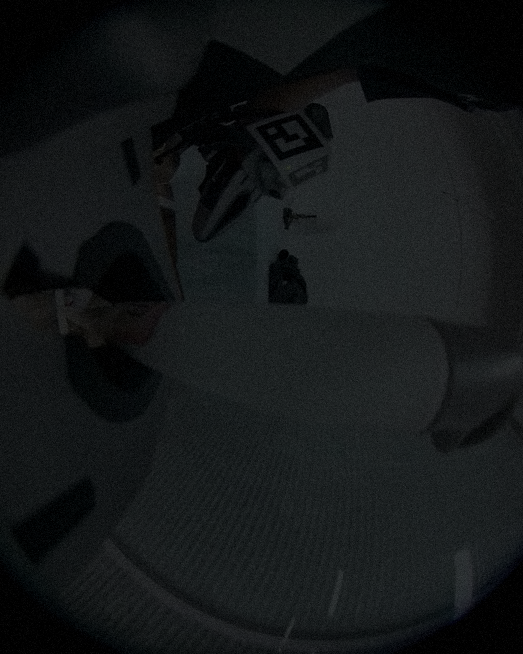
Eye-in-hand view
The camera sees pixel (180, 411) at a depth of 61.5 cm.
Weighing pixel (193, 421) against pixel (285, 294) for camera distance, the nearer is pixel (193, 421).
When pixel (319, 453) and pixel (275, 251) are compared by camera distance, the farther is pixel (275, 251).
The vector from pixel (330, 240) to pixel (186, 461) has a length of 136.8 cm.
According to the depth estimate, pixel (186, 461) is 40.1 cm from the camera.
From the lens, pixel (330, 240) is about 90.2 cm away.
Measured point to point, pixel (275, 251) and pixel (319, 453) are 89.3 cm apart.
